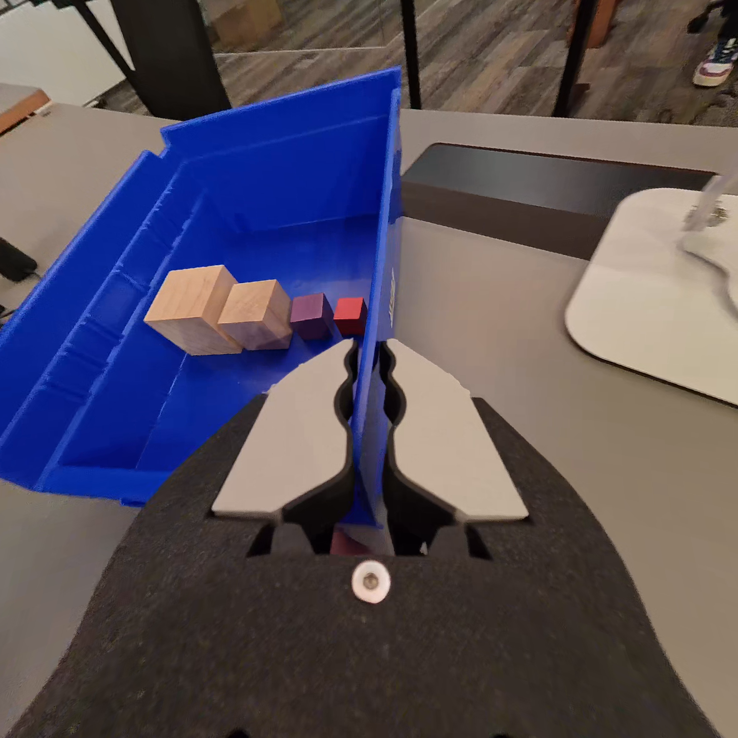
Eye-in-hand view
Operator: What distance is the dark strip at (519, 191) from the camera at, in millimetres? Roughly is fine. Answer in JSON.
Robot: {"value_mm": 280}
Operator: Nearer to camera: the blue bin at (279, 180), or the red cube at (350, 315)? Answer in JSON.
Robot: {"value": "red cube"}
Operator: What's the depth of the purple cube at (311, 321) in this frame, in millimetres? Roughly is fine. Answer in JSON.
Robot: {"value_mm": 223}
